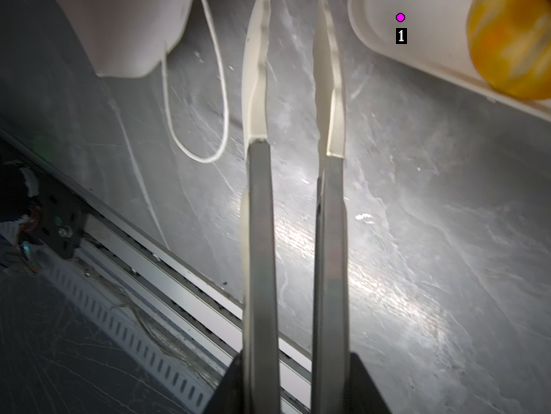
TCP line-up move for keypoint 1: Right by 77 mm; up by 103 mm
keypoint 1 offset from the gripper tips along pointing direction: 176 mm
